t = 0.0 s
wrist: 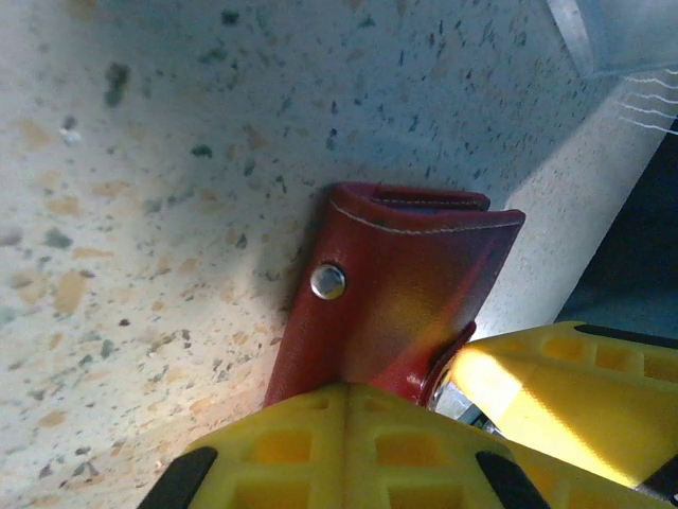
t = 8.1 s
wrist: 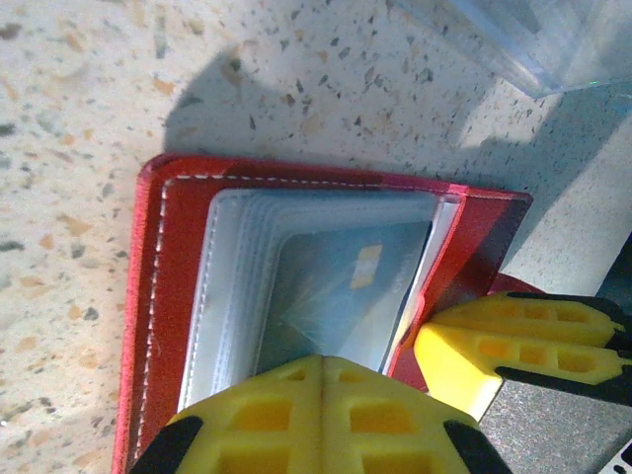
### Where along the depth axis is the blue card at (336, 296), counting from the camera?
8.9 cm

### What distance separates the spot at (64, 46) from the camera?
4.7 cm

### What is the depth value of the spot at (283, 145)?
7.5 cm

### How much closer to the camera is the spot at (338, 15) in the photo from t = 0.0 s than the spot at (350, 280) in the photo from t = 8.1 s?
3.2 cm

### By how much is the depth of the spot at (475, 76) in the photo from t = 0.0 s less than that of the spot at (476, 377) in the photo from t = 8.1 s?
2.5 cm

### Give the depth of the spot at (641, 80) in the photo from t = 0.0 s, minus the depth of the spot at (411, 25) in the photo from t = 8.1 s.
15.6 cm

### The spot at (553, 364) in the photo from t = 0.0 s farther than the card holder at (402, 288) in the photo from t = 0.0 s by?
2.8 cm

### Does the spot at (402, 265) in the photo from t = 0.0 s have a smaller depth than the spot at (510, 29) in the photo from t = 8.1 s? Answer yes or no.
yes

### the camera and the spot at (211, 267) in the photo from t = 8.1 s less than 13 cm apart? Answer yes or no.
yes

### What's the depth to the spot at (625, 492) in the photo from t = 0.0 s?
7.6 cm

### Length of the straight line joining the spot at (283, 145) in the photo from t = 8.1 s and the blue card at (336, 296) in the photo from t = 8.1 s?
3.6 cm

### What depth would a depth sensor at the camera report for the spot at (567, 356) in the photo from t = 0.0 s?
12.2 cm

